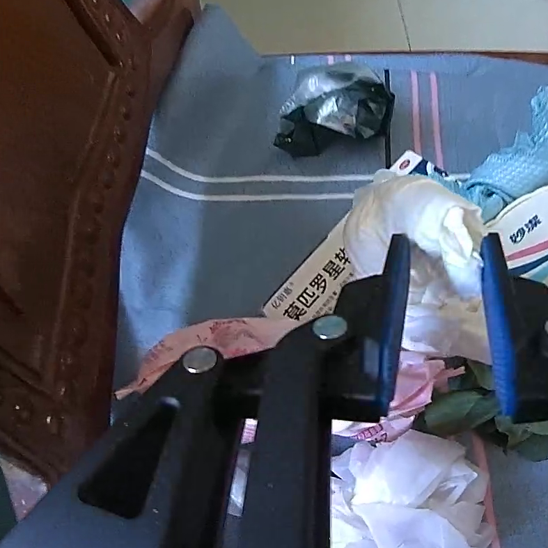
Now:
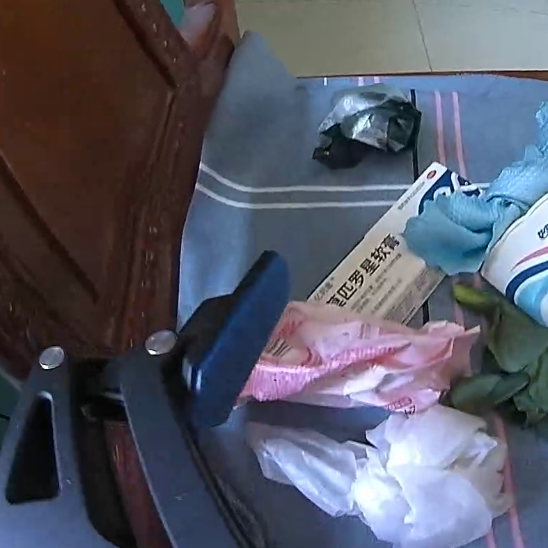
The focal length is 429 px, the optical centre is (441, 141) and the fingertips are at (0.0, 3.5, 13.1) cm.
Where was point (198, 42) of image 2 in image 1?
[150, 17]
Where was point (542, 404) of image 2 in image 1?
[526, 425]
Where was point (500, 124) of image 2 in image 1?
[483, 109]
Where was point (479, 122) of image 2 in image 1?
[459, 107]
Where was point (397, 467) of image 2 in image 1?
[364, 505]
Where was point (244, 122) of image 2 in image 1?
[199, 105]
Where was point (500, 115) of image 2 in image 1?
[483, 99]
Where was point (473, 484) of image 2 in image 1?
[450, 521]
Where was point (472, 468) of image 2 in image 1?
[450, 502]
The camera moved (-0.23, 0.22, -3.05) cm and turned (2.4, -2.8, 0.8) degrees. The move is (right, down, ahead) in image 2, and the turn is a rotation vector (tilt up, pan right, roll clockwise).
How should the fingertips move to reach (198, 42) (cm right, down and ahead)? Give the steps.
Match in image 1: (150, 17)
Lens distortion: too large to triangulate
Estimated depth: about 23.3 cm
Right of the camera: about -15.3 cm
Down from the camera: about -6.2 cm
Offset = (right, down, depth) - fingertips = (-15.3, -6.2, 23.3) - (0.0, 3.5, 13.1) = (-15.3, -9.7, 10.2) cm
Between the fingers? no
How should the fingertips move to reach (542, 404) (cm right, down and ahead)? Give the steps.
Match in image 1: (526, 425)
Lens distortion: too large to triangulate
Estimated depth: about 19.2 cm
Right of the camera: about 5.4 cm
Down from the camera: about 14.0 cm
Offset = (right, down, depth) - fingertips = (5.4, 14.0, 19.2) - (0.0, 3.5, 13.1) = (5.4, 10.5, 6.1) cm
Between the fingers? no
